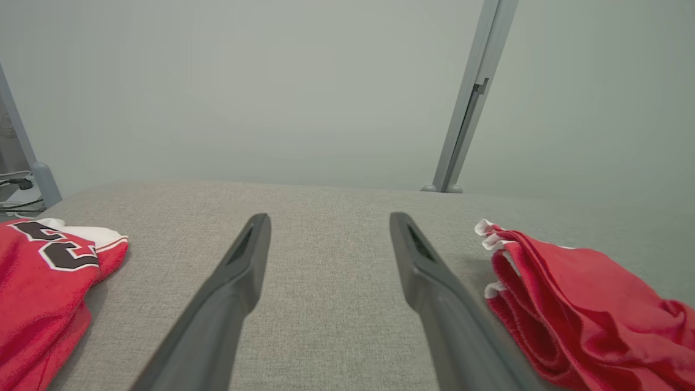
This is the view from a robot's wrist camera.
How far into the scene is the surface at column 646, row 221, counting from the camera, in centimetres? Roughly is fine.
About 47 cm

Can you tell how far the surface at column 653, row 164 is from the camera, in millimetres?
About 785 mm

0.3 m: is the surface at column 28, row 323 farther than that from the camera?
No

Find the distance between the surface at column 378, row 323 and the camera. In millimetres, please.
About 234 mm

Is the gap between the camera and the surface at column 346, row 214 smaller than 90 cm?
Yes

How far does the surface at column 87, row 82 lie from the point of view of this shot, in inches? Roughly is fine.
About 23 in

